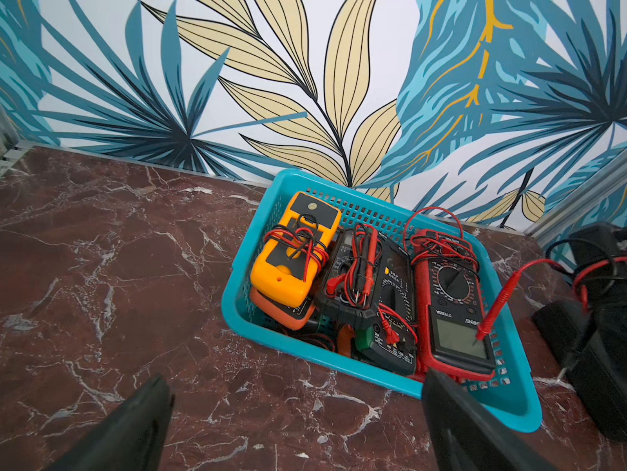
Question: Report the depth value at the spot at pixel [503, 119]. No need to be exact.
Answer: Approximately 525 mm.

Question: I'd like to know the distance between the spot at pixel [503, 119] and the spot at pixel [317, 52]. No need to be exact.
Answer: Approximately 378 mm.

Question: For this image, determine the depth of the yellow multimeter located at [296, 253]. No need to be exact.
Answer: Approximately 290 mm.

